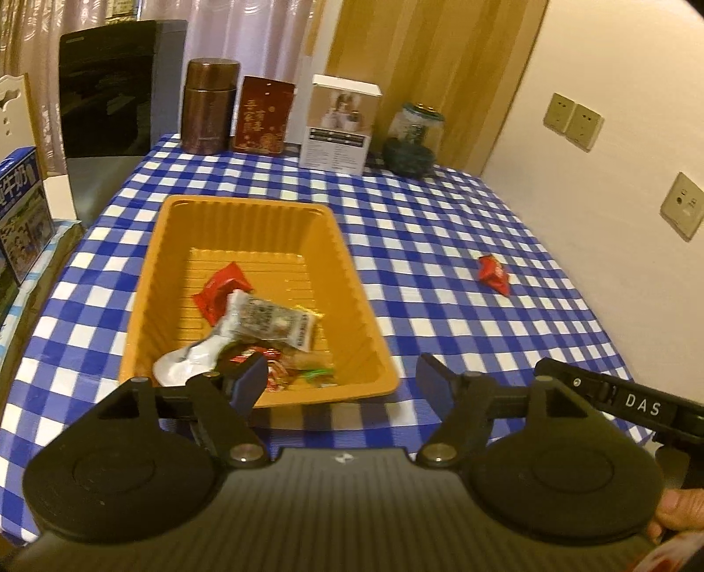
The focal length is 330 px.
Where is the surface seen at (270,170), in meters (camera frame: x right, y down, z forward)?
(-0.140, -0.210, 0.606)

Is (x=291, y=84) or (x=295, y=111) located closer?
(x=291, y=84)

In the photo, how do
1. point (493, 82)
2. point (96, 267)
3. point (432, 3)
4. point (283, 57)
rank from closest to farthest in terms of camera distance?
point (96, 267)
point (432, 3)
point (493, 82)
point (283, 57)

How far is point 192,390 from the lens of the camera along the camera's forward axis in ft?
0.277

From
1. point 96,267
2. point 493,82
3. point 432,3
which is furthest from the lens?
point 493,82

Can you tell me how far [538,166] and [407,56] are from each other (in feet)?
1.335

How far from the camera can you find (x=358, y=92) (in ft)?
1.793

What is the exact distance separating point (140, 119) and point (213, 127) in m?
0.305

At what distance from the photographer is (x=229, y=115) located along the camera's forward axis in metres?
0.582

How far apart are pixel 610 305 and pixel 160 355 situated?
0.703 meters

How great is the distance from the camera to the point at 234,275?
0.323 metres

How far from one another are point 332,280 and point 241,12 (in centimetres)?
144.4

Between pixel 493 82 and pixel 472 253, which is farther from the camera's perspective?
pixel 493 82

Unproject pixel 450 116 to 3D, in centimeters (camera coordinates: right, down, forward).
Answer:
(28.0, -41.8, 74.5)

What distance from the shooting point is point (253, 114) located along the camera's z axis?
580 mm

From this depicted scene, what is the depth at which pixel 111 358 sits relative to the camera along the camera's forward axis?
250mm

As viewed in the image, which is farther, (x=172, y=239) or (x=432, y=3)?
(x=432, y=3)

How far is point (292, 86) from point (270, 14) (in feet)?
3.199

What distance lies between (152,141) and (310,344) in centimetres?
75.1

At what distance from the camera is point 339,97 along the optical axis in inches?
21.73

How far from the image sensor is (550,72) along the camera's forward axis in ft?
1.878

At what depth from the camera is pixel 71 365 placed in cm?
22.7

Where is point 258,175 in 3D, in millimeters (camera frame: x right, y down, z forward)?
(-156, -191, 579)
